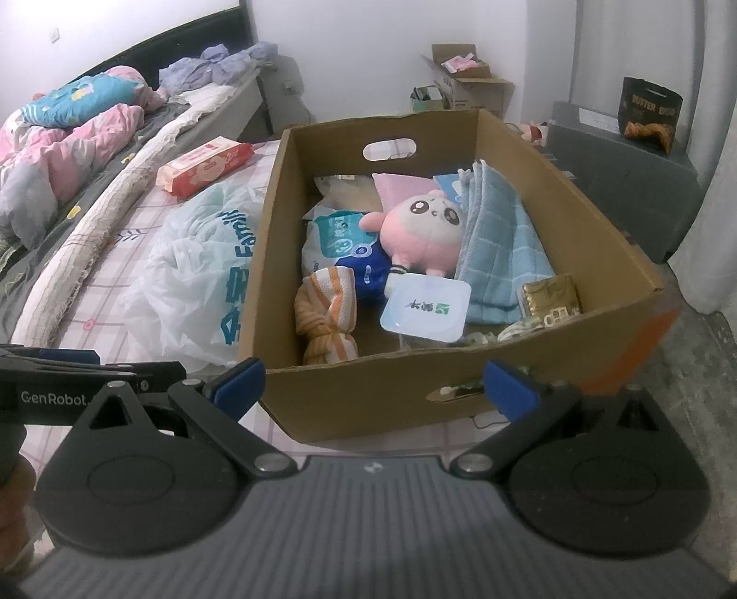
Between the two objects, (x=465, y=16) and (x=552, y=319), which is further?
(x=465, y=16)

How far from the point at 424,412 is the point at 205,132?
1105 mm

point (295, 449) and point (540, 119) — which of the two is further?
point (540, 119)

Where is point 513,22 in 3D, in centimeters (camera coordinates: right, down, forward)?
(63.5, -120.3, 113.7)

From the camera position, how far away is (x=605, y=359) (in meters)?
0.231

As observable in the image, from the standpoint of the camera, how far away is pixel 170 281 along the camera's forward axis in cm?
26.8

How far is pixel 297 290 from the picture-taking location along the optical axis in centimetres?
31.8

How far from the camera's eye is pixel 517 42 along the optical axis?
118.6 cm

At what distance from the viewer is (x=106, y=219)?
1.649 ft

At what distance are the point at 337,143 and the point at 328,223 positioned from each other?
0.154m

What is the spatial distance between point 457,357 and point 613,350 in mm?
148

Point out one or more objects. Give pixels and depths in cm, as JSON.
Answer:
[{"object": "cardboard box", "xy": [369, 401], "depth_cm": 21.6}, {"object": "folded blue towel", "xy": [500, 244], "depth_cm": 31.8}, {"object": "lidded white tub", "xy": [426, 307], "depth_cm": 26.7}, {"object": "pink plush toy", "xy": [424, 231], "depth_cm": 32.5}]

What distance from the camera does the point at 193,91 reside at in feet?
4.443

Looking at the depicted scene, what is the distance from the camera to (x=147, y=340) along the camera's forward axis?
0.285m

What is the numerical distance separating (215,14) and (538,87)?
5.937 ft

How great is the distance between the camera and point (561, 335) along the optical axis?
0.632 ft

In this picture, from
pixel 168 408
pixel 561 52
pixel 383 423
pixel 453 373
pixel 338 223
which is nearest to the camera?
pixel 168 408

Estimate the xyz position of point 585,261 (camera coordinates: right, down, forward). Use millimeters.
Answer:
(184, -21, 261)
